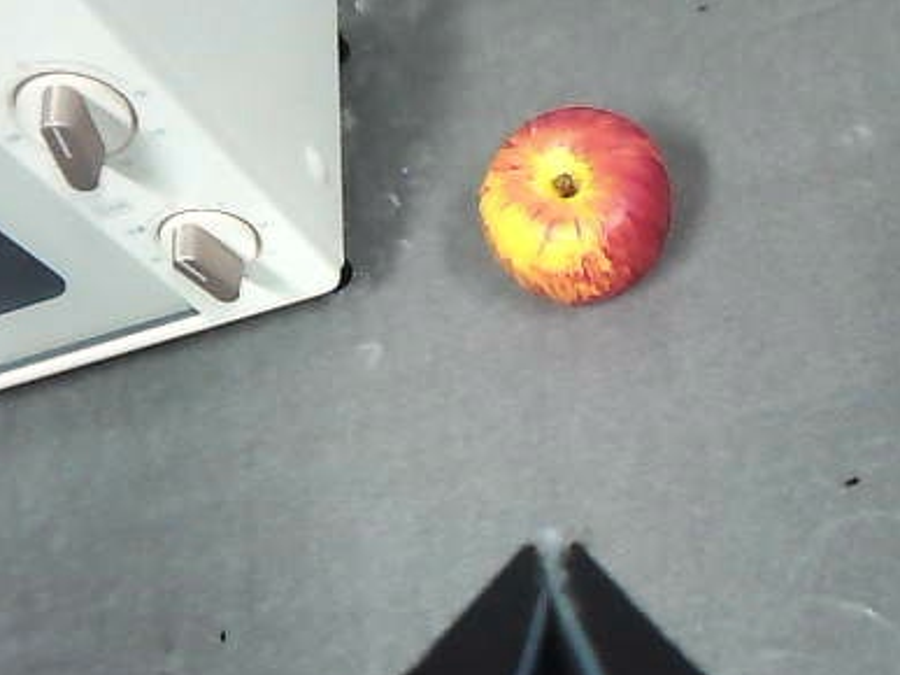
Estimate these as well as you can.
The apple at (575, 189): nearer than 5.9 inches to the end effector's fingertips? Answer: No.
